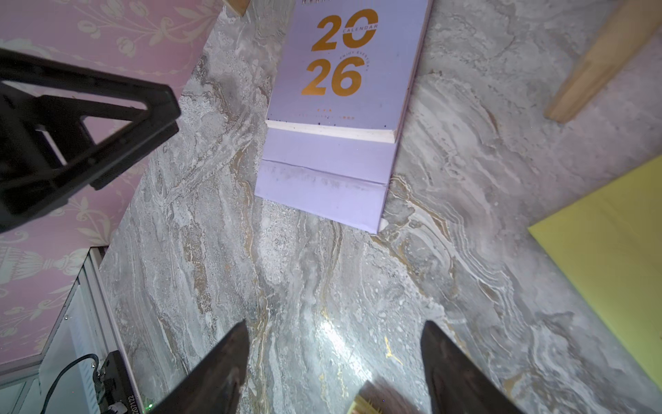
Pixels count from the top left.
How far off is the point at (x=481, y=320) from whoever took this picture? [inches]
It's 6.3 inches away.
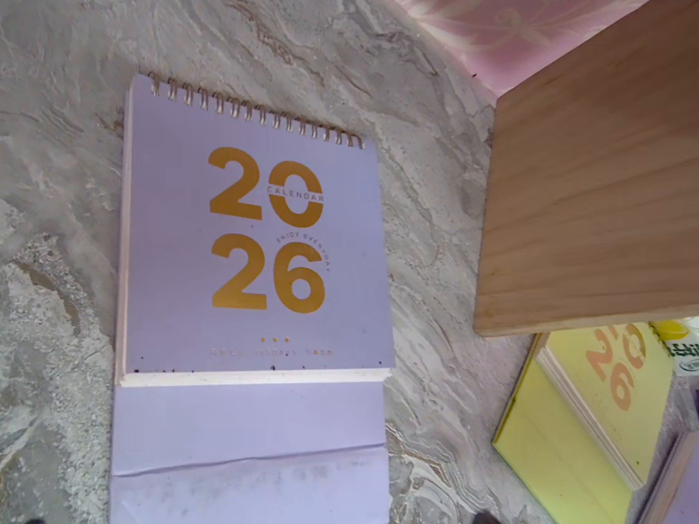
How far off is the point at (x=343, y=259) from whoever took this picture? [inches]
It's 9.7 inches away.
